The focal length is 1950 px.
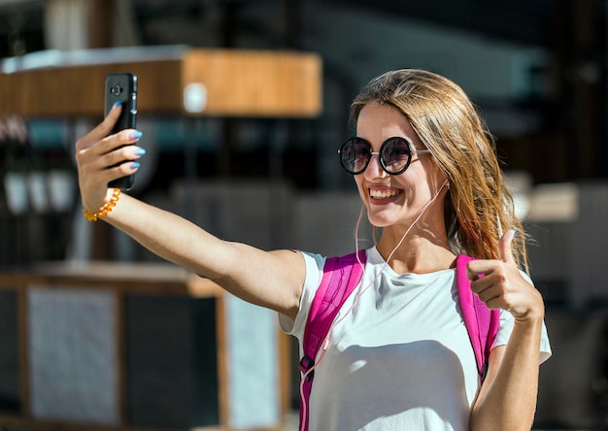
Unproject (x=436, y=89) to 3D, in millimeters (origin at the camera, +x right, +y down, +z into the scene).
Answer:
(245, -233, 3600)

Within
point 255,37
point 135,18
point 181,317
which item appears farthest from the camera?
point 255,37

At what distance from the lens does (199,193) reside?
21339mm

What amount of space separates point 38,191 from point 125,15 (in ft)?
5.91

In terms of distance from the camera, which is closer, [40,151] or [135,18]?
[40,151]

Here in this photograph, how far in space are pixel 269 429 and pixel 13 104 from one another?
300 cm

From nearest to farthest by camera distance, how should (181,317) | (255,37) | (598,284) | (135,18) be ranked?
(181,317) < (598,284) < (135,18) < (255,37)

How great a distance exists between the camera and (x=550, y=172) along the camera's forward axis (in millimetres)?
24406

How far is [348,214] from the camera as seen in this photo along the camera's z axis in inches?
723

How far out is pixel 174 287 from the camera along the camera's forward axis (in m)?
11.3

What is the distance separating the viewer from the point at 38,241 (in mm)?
16053

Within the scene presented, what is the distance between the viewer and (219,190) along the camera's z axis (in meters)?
21.3

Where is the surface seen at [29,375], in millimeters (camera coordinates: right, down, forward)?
(-1745, 1016, 12383)

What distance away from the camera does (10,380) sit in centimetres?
1265

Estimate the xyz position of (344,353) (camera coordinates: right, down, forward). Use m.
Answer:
(0.07, 0.25, 3.50)

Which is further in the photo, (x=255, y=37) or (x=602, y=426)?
(x=255, y=37)

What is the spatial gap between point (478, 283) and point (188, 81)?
866 cm

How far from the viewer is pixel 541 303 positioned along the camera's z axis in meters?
3.28

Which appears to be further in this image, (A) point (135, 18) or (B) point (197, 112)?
(A) point (135, 18)

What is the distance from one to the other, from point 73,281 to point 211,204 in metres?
8.32

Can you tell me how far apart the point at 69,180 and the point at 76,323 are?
3.89m

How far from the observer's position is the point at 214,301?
11.3 m

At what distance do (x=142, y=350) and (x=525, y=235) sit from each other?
7675mm
